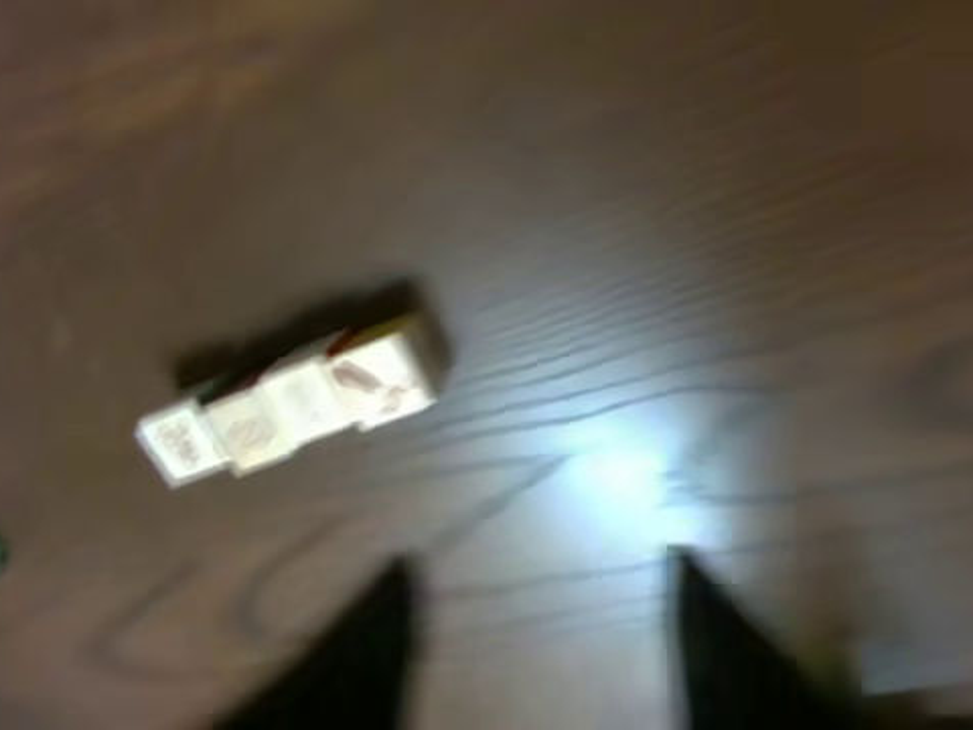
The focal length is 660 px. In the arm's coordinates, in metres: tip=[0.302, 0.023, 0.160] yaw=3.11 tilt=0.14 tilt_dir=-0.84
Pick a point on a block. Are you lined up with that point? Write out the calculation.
Block: pixel (175, 434)
Going straight down, the gripper lands at: (577, 315)
Offset right in the image ~ -0.157 m
Offset up in the image ~ -0.048 m
Image right, in the arm's axes = (cos(yaw), sin(yaw)) = (cos(3.11), sin(3.11)) = (-1.000, 0.032)
Image up, in the arm's axes = (-sin(yaw), cos(yaw)) = (-0.032, -1.000)
Move = offset right * image right + offset up * image up = -0.157 * (-1.000, 0.032) + (-0.048) * (-0.032, -1.000) = (0.159, 0.043) m
Target = tip + move = (0.302, 0.023) + (0.159, 0.043) = (0.461, 0.066) m
Length of the move = sqrt(0.159**2 + 0.043**2) = 0.165 m
Lined up (within 0.02 m)? 0.165 >= 0.02, so no
